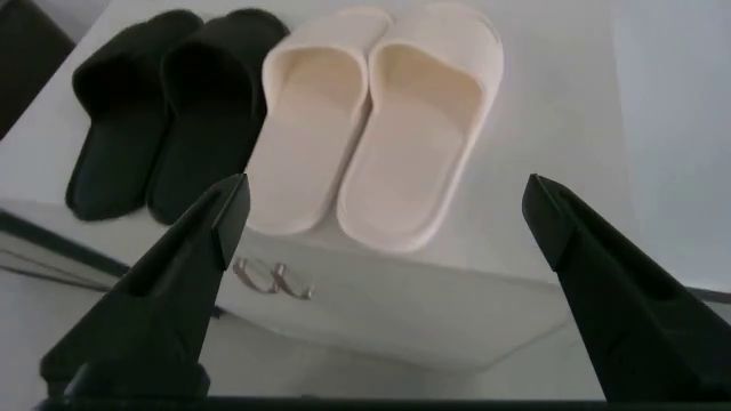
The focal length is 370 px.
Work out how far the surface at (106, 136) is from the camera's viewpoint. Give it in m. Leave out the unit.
0.354
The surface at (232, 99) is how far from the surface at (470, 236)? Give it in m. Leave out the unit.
0.248
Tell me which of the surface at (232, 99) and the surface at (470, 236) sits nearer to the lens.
surface at (470, 236)
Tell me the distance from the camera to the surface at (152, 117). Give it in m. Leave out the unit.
0.356
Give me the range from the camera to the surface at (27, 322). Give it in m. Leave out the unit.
1.288
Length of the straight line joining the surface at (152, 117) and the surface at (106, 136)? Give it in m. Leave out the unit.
0.047
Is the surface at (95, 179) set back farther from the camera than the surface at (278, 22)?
No
